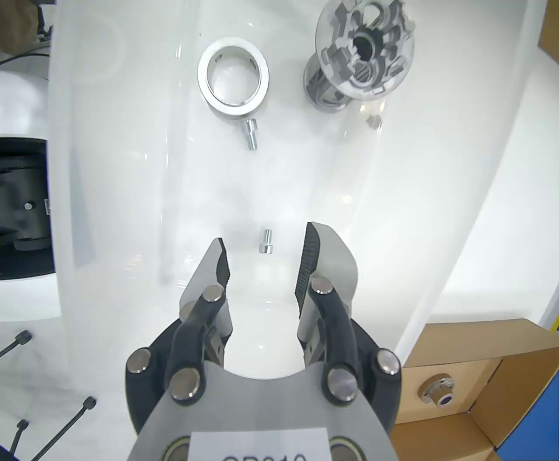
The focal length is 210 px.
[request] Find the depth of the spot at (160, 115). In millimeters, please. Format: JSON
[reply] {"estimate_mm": 160}
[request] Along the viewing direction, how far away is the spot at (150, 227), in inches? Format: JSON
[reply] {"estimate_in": 7.3}
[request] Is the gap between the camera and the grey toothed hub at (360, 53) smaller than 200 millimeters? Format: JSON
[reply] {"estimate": true}
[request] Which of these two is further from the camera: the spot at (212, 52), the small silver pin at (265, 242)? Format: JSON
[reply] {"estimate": "small silver pin at (265, 242)"}
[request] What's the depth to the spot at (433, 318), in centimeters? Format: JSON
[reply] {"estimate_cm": 24.9}
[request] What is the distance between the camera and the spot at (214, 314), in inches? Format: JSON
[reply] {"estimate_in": 3.0}
